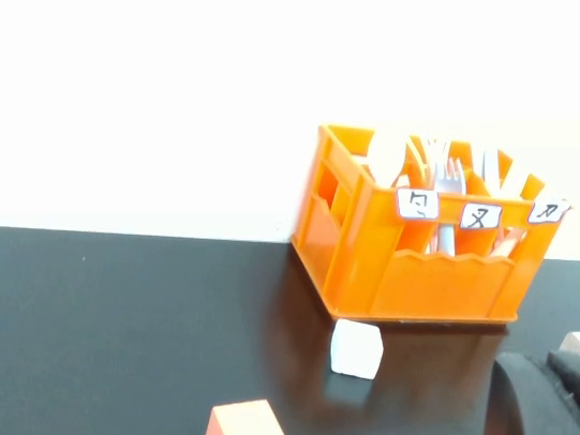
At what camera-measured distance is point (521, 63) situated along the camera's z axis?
2.130ft

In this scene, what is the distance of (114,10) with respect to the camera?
20.51 inches

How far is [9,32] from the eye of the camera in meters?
0.51

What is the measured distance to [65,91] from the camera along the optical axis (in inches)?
21.33

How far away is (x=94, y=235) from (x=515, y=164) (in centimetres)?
40.7

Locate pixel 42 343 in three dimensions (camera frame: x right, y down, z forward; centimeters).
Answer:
(-17.5, 8.9, 45.8)

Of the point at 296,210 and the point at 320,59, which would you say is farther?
the point at 296,210

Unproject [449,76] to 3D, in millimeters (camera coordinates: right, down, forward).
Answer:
(154, -136, 634)

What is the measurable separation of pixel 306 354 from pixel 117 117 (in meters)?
0.26

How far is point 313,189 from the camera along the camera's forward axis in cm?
62.5

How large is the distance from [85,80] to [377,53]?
10.22 inches

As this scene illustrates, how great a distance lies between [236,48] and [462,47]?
218 millimetres

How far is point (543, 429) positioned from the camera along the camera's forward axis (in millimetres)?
82

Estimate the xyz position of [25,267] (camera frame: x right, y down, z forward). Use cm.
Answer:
(-21.7, 4.1, 53.2)

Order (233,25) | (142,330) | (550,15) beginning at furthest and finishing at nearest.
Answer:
(550,15), (233,25), (142,330)

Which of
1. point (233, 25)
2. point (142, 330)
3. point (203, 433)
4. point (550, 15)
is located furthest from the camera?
point (550, 15)

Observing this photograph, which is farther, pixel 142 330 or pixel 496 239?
pixel 496 239

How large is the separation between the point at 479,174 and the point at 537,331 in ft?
0.56

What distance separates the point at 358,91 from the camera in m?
0.61

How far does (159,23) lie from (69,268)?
0.22m

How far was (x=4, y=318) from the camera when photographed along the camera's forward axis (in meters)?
0.47

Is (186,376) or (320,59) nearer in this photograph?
(186,376)

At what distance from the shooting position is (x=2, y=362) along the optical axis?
1.423 ft
